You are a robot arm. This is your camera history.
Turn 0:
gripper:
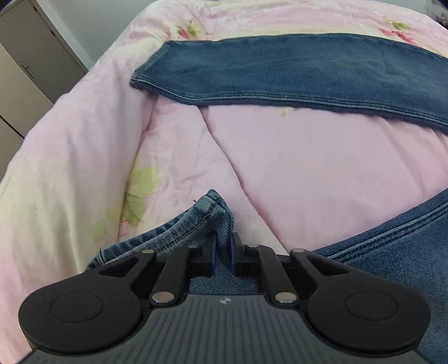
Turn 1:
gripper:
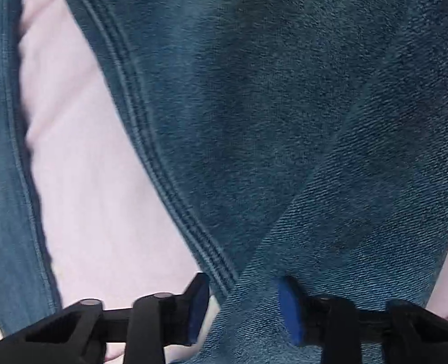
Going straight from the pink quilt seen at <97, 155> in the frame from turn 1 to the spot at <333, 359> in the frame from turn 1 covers 15.8 cm.
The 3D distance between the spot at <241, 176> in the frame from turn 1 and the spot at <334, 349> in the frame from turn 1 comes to 8.8 cm.
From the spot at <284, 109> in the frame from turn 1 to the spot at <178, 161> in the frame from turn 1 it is 5.3 cm.
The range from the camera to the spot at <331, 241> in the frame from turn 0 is 16.2 cm.
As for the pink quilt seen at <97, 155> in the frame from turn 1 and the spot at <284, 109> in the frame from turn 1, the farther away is the pink quilt seen at <97, 155> in the frame from turn 1.
